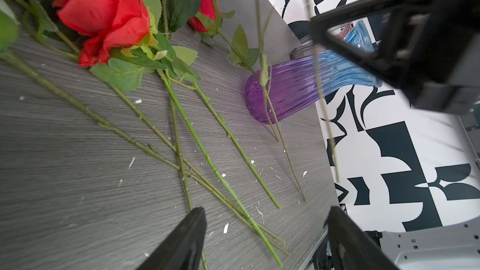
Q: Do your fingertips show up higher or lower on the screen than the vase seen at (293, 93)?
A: In the picture, the fingertips appear lower than the vase seen at (293, 93).
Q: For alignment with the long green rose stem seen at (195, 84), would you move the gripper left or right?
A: Pretty sure it's left.
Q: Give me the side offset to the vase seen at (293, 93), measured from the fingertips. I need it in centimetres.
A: Estimate: 5.4 centimetres to the right.
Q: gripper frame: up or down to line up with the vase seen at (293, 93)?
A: The gripper should go down.
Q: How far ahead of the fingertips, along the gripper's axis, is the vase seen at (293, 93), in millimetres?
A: 239 millimetres along the approach axis.
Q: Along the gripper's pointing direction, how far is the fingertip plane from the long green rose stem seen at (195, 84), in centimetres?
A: 18.7 centimetres ahead.
